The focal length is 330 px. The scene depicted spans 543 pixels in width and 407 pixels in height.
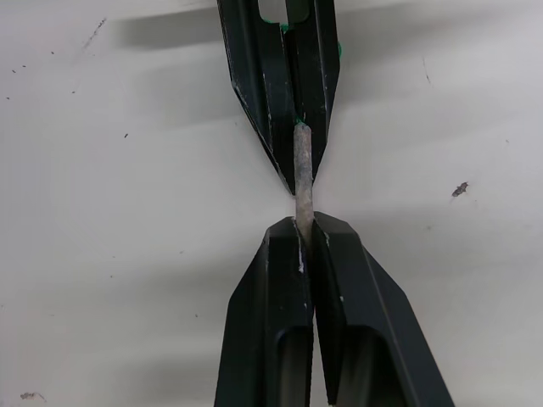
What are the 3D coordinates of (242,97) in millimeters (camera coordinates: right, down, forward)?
(-8, -30, 97)

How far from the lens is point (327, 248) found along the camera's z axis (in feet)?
0.24

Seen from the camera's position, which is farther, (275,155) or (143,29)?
(143,29)

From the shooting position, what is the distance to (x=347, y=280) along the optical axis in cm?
6.5

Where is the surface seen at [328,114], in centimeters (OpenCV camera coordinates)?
(1.8, -2.6, 10.2)

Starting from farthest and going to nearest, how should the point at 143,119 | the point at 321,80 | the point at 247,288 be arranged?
1. the point at 143,119
2. the point at 321,80
3. the point at 247,288

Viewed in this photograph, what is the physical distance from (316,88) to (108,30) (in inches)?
3.81

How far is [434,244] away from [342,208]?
3.5cm

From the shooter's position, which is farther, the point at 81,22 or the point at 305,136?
the point at 81,22

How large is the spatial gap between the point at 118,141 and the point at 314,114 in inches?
2.93

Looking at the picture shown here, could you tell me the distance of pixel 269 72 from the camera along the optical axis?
9.4 cm

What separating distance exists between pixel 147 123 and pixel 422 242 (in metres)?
0.11

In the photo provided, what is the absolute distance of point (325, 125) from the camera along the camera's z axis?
0.332 ft

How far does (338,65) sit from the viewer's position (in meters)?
0.10

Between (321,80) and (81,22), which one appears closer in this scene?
(321,80)

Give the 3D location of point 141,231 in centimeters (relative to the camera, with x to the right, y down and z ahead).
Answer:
(-4.6, 1.1, 11.7)

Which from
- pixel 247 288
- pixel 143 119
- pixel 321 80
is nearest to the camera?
pixel 247 288

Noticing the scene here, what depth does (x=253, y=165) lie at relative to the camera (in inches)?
4.73

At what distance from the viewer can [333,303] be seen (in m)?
0.06

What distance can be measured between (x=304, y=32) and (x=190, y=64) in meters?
0.06

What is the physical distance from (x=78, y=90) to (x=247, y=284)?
0.11 m

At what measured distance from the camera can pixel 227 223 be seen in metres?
0.12

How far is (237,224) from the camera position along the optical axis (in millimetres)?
116
